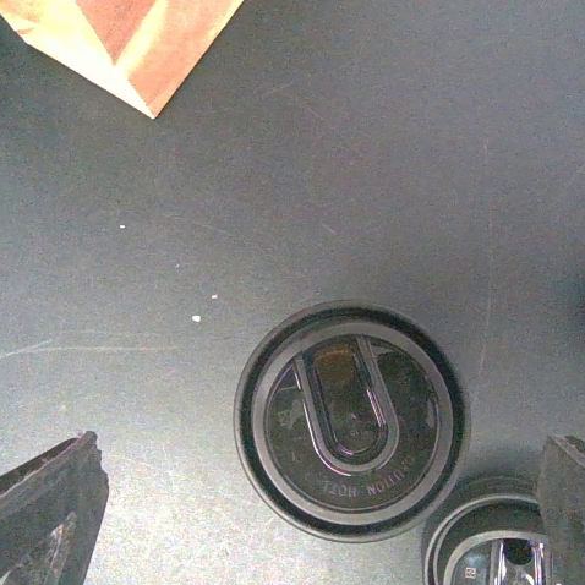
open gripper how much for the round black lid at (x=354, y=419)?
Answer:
Approximately 8.4 centimeters.
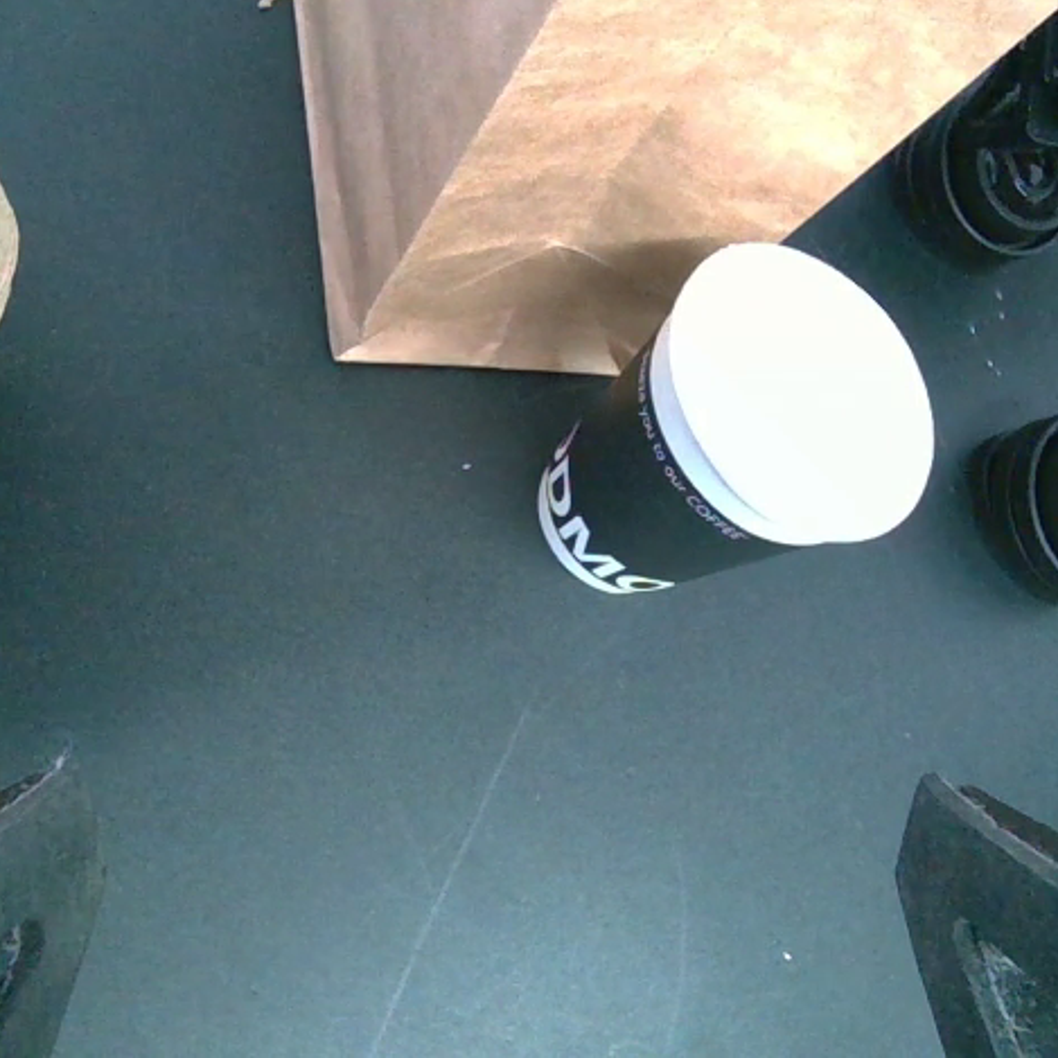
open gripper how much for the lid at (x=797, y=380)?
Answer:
Approximately 8.8 centimeters.
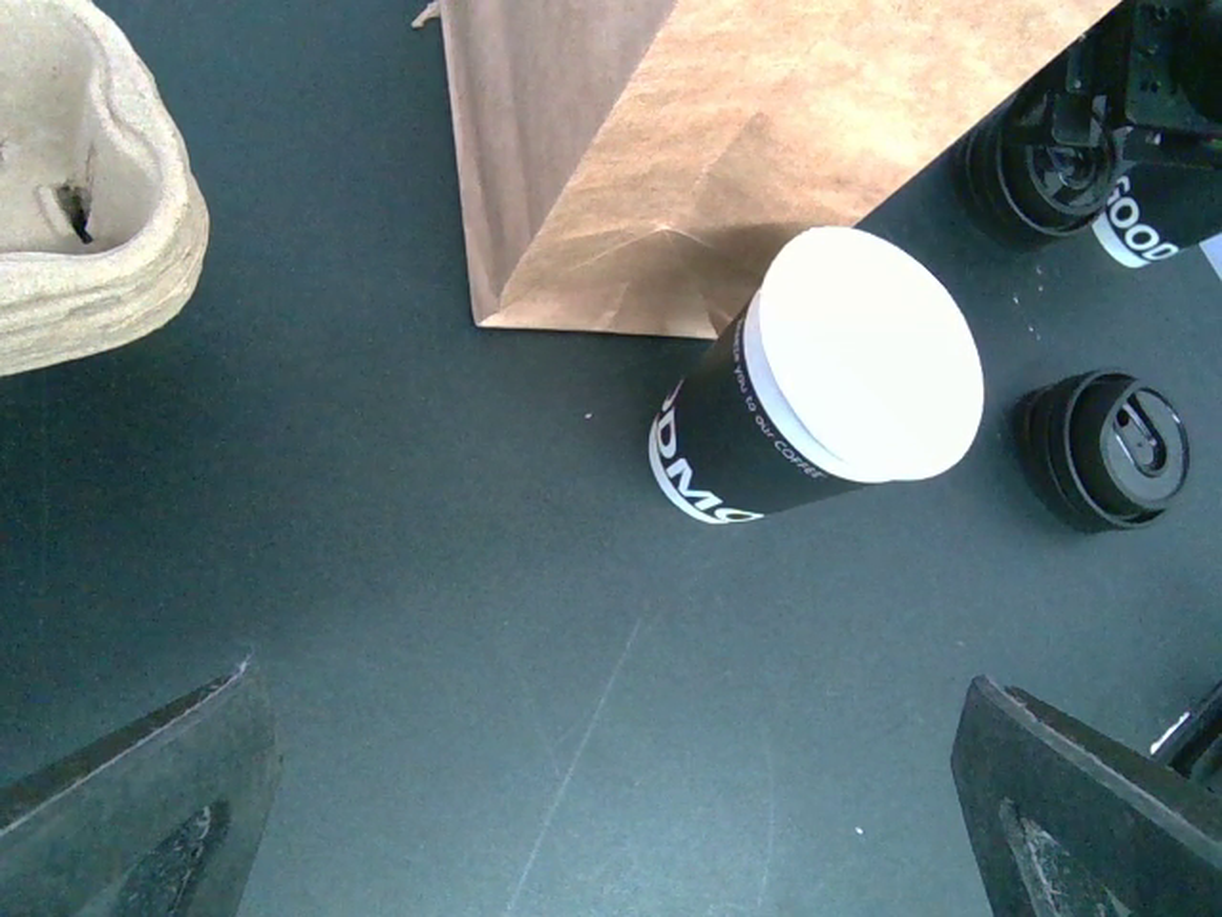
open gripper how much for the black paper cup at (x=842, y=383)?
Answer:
Approximately 7.7 centimeters.
